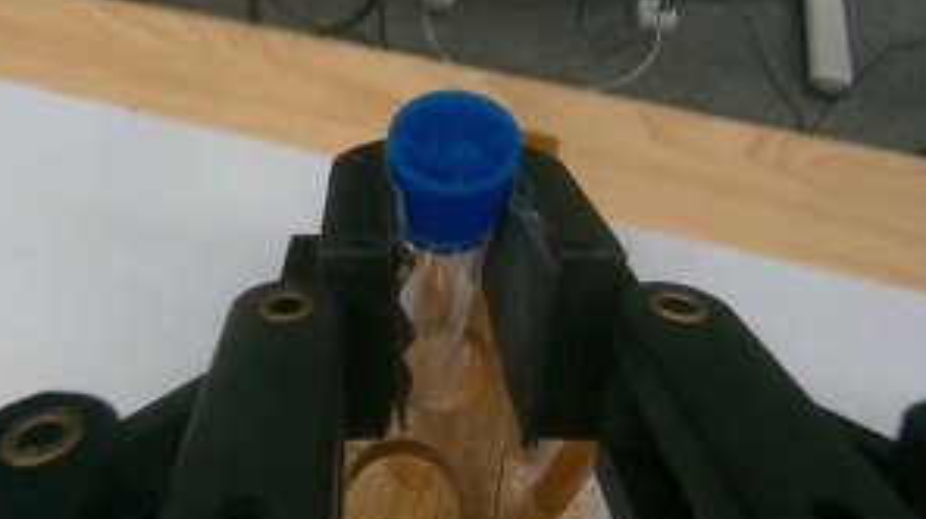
Operator: i need the depth for the blue cap at (x=455, y=139)
A rough figure will do.
Robot: It's about 0.09 metres away.
Operator: 0.03 metres: is the blue cap at (x=455, y=139) wider than that?
Robot: no
